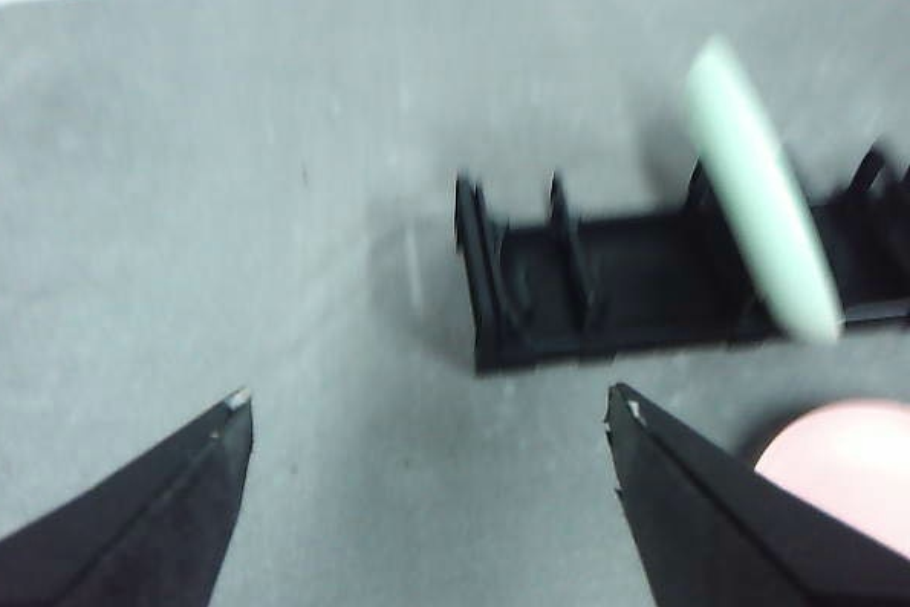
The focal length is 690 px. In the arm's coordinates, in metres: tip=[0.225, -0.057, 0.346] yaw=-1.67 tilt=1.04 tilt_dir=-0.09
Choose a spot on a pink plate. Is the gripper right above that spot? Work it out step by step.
Pink plate: pixel (841, 462)
Where the gripper would land: below the picture
Error right in the picture ≈ 0.251 m
Error up in the picture ≈ 0.113 m
Picture right, in the arm's axes = (cos(yaw), sin(yaw)) = (cos(-1.67), sin(-1.67)) = (-0.099, -0.995)
Picture up, in the arm's axes = (-sin(yaw), cos(yaw)) = (0.995, -0.099)
Move = error right · picture right + error up · picture up = 0.251 · (-0.099, -0.995) + 0.113 · (0.995, -0.099) = (0.088, -0.261) m
Goal = tip + move = (0.225, -0.057) + (0.088, -0.261) = (0.313, -0.318) m
Distance to move = √(0.088² + (-0.261)²) = 0.275 m
Lined up (within 0.02 m)? 0.275 ≥ 0.02, so no
